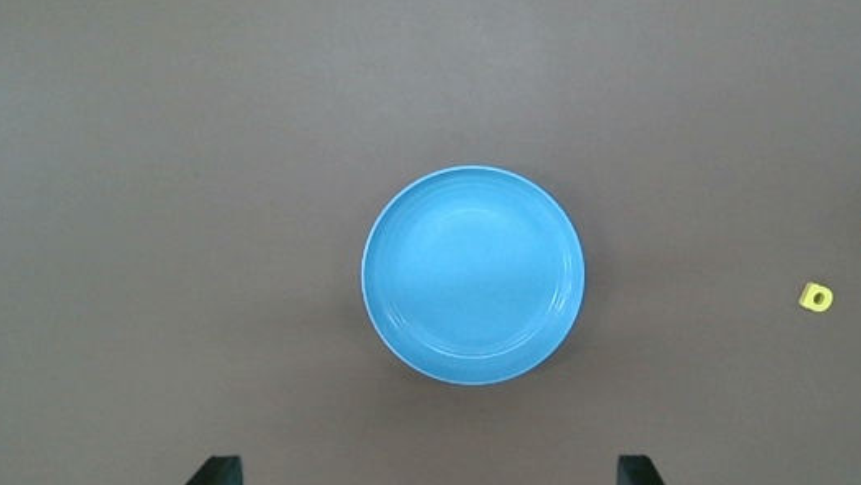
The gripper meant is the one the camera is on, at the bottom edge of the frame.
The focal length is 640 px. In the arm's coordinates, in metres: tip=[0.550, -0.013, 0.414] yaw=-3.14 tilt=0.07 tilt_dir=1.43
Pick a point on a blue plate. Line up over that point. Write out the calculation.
Blue plate: at (473, 276)
Going straight down, the gripper lands at: (465, 227)
Offset right in the picture ≈ 0.007 m
Offset up in the picture ≈ -0.045 m
Picture right, in the arm's axes = (cos(yaw), sin(yaw)) = (cos(-3.14), sin(-3.14)) = (-1.000, -0.002)
Picture up, in the arm's axes = (-sin(yaw), cos(yaw)) = (0.002, -1.000)
Move = offset right × picture right + offset up × picture up = 0.007 × (-1.000, -0.002) + (-0.045) × (0.002, -1.000) = (-0.007, 0.045) m
New position = tip + move = (0.550, -0.013) + (-0.007, 0.045) = (0.543, 0.032) m
Length of the move = √((-0.007)² + 0.045²) = 0.046 m
Lined up before the move (within 0.02 m)? 0.046 ≥ 0.02, so no
